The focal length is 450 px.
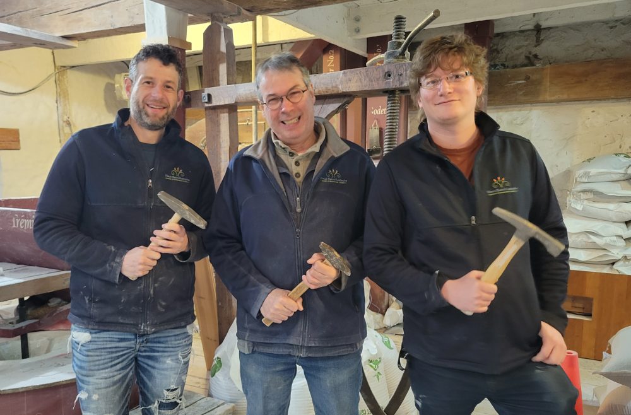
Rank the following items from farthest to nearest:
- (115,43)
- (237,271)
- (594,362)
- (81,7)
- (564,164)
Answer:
(115,43), (564,164), (594,362), (81,7), (237,271)

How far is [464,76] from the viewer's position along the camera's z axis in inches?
45.8

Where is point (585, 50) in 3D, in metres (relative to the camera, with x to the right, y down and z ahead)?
(2.08, -1.22, 3.46)

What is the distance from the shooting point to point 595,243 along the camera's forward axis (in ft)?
9.71

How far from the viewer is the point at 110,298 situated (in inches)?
53.7

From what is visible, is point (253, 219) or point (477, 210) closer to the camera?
point (477, 210)

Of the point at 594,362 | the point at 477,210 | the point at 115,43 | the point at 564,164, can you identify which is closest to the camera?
the point at 477,210

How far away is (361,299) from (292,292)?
26 centimetres

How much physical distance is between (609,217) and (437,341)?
2416 millimetres

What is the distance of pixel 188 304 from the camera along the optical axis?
1.47 m

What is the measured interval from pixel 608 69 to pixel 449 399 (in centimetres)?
314

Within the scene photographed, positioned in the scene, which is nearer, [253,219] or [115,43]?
[253,219]

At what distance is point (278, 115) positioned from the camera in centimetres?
136

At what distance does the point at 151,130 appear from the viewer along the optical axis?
57.1 inches

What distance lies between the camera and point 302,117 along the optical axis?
53.5 inches

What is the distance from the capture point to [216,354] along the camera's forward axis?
7.43 feet

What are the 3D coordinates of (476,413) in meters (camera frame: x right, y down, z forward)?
(0.85, 1.09, 2.38)

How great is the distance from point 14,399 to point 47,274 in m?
0.61

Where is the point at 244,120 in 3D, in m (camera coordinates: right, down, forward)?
(-0.79, -0.98, 5.02)

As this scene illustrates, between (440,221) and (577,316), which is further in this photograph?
(577,316)

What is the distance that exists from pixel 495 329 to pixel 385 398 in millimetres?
1181

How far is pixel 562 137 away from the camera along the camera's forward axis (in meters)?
3.59

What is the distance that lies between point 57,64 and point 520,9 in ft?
15.3
